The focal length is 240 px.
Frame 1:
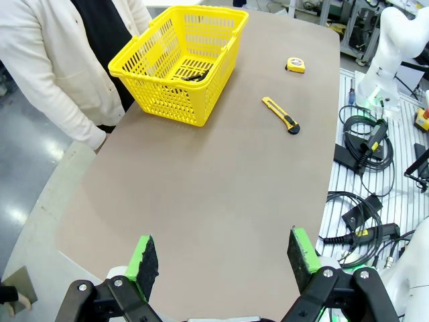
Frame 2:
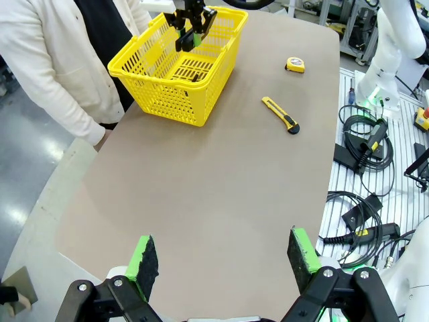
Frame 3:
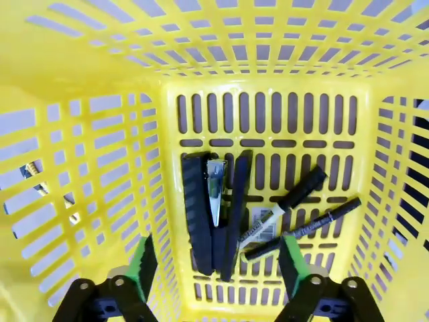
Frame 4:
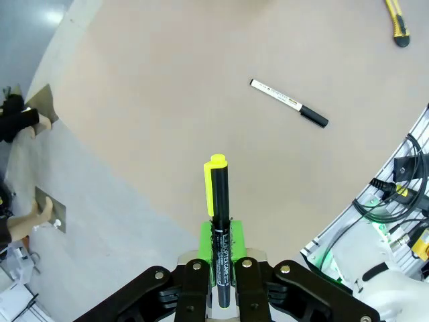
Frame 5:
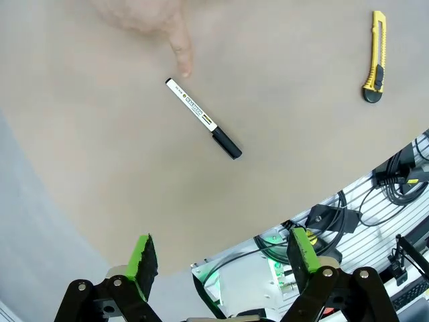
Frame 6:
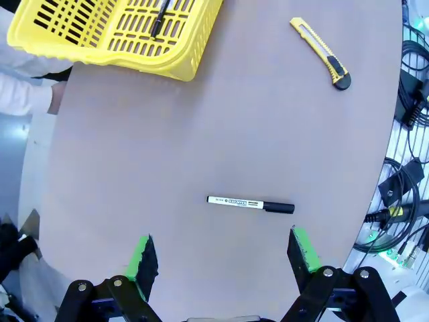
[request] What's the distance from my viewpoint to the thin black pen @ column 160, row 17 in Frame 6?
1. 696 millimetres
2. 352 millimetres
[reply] 2
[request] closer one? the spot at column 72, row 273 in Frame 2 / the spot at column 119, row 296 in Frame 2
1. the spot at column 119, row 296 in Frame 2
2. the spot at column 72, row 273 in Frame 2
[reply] 1
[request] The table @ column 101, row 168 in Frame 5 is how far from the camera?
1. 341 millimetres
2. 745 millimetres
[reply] 1
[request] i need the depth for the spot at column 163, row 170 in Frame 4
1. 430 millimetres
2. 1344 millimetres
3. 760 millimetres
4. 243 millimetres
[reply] 1
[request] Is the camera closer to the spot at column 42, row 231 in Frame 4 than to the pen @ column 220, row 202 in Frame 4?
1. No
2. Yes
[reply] 1
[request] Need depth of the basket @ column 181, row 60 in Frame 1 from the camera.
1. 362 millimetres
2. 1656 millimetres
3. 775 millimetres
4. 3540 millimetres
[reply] 3
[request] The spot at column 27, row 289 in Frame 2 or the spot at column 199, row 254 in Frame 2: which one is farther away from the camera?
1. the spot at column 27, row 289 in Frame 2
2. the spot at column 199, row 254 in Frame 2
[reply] 1
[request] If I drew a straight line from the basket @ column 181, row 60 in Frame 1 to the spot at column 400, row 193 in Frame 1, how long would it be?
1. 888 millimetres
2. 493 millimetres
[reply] 1
